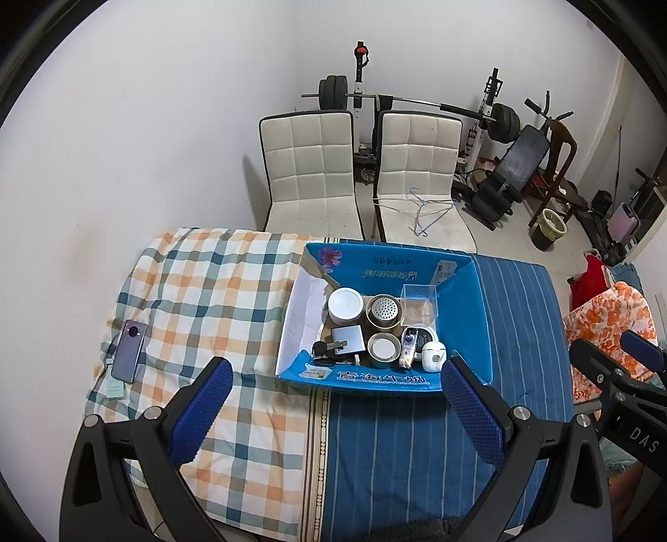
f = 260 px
lens-to-point (206, 297) distance: 21.3 inches
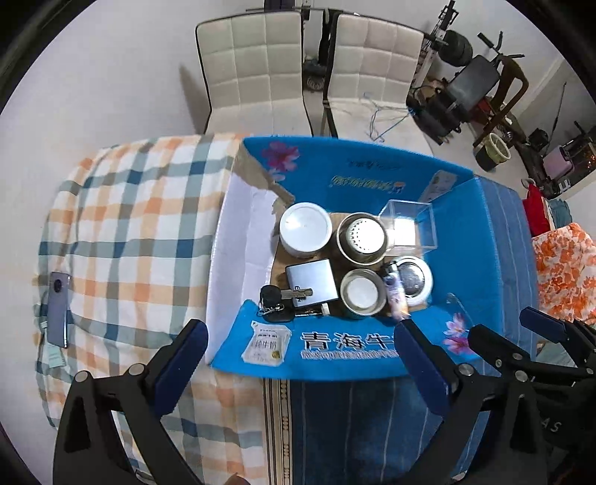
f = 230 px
lens-to-point (327, 443) distance: 9.7 inches
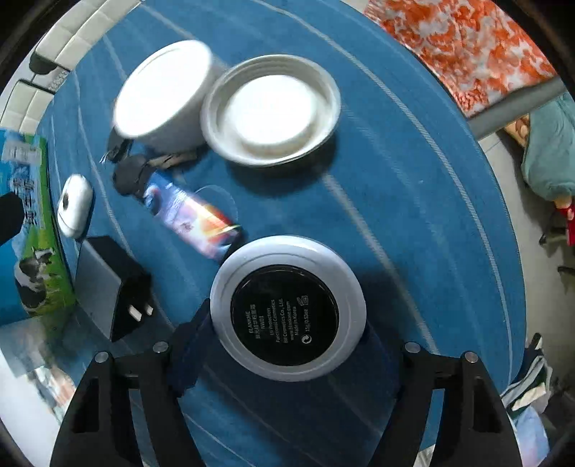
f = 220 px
lens-to-point (373, 144) distance: 4.4 inches
